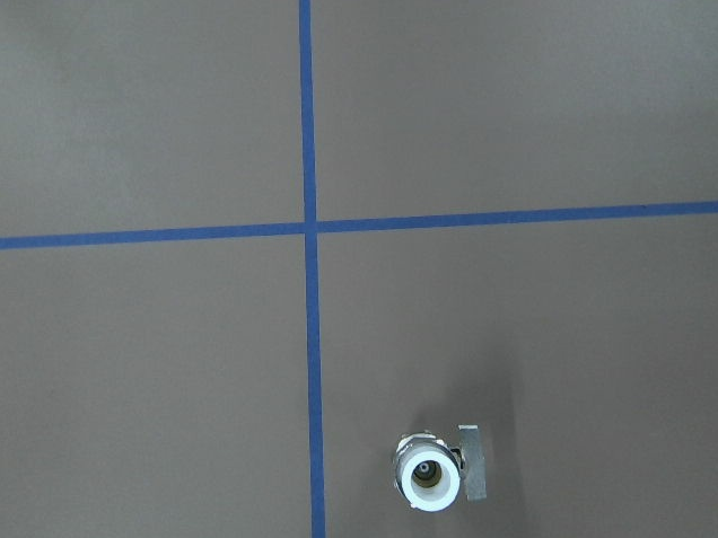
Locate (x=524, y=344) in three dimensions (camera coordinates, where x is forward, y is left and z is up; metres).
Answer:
(0.414, -0.131, -0.060)

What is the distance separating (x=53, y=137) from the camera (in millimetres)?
456

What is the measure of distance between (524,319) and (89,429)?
1.168 ft

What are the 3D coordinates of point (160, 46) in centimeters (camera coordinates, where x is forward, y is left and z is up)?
(46.6, 17.6, 19.8)

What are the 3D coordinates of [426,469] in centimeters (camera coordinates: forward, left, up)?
(32.3, -4.2, -12.4)

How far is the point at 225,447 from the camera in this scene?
0.409 metres

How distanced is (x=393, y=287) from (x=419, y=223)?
5.7cm

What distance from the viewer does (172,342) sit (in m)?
0.424

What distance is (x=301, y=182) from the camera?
0.441 metres

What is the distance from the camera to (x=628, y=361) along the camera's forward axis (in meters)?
0.409

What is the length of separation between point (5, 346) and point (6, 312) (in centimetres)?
2.8

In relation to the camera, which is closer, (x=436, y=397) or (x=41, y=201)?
(x=436, y=397)

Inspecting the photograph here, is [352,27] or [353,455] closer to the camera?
[353,455]

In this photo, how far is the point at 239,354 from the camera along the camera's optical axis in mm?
420

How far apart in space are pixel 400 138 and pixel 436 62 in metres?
0.076

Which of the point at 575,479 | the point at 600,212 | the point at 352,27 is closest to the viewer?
the point at 575,479

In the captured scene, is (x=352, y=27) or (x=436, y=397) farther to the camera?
(x=352, y=27)

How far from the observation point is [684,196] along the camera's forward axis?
0.429m

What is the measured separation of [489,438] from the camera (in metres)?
0.404

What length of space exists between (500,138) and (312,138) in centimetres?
15.9

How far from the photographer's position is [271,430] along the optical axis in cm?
41.0

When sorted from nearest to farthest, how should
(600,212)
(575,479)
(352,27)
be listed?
(575,479) → (600,212) → (352,27)

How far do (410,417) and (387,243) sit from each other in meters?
0.141
